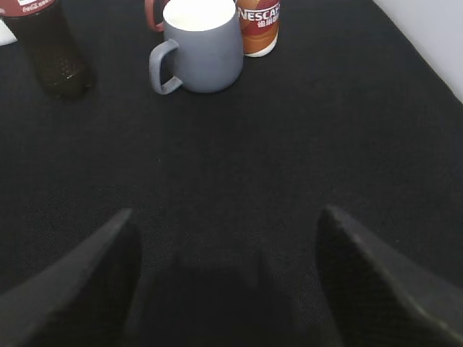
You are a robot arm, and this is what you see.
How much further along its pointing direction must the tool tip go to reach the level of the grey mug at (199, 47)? around 205 millimetres
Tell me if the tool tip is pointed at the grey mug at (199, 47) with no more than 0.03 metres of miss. no
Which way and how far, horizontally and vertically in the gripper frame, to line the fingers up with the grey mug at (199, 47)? 21 millimetres to the left, 37 millimetres up
